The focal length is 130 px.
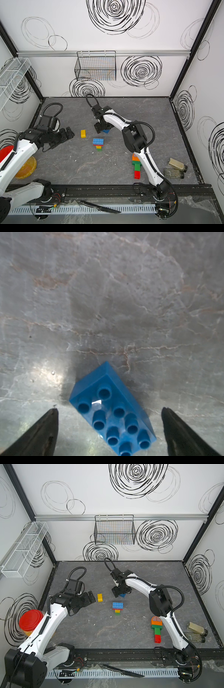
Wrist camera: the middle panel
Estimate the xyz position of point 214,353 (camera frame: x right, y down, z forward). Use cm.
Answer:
(7.9, 0.7, 9.8)

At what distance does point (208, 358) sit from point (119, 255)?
9.7 centimetres

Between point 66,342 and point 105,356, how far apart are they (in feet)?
0.099

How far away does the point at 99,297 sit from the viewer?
84mm

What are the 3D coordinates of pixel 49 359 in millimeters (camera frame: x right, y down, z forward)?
(-47, 11, 94)

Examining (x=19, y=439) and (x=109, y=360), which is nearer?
(x=19, y=439)

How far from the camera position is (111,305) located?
86mm

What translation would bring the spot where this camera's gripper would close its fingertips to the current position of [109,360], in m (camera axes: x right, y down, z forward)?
(-0.002, -0.039, 0.001)

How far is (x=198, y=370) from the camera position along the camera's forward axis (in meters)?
0.101

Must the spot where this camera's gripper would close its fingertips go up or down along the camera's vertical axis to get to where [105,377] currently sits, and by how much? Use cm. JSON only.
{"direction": "up", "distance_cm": 3.1}

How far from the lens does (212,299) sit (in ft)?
0.286

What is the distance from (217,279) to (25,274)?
0.409 feet

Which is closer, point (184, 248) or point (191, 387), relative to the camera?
point (184, 248)

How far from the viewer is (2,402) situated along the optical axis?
10.2 centimetres

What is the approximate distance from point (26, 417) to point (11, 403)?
0.016 m

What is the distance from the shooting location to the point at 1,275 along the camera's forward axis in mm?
78

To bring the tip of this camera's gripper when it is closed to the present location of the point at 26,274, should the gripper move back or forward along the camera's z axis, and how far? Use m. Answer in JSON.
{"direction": "back", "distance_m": 0.017}

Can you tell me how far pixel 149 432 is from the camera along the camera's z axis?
92 millimetres

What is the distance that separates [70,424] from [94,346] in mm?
71

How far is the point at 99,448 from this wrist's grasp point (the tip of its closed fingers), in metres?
0.049

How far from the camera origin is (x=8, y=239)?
0.073 metres

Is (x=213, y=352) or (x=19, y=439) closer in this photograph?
(x=19, y=439)

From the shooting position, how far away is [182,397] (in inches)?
4.22

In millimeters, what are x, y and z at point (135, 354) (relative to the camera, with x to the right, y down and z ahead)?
(18, 8, 95)

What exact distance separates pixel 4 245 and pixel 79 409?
10.4 cm
